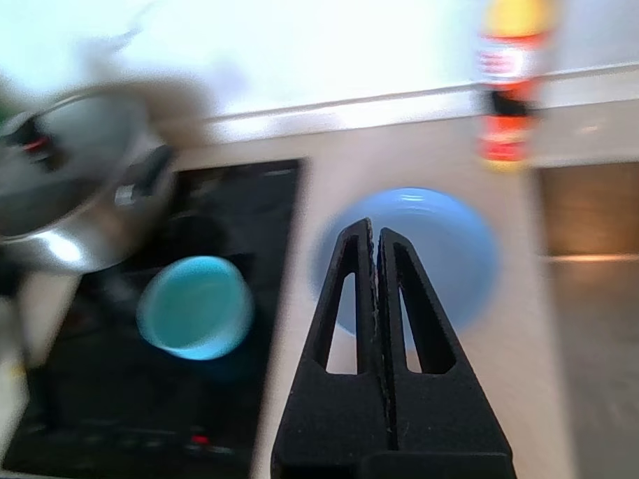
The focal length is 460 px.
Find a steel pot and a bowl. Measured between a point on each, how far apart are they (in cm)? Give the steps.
Steel pot: at (73, 189), depth ~ 57.4 cm
Bowl: at (195, 308), depth ~ 54.4 cm
Difference in the image plane ~ 22.0 cm
Depth difference = 57.4 - 54.4 = 3.0 cm
Straight-line distance = sqrt(difference in the image plane**2 + depth difference**2) = sqrt(22.0**2 + 3.0**2) = 22.2 cm
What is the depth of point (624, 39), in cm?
54.3
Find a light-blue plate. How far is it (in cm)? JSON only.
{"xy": [444, 237], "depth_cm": 52.9}
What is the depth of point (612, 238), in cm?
65.4
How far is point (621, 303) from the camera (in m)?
0.66
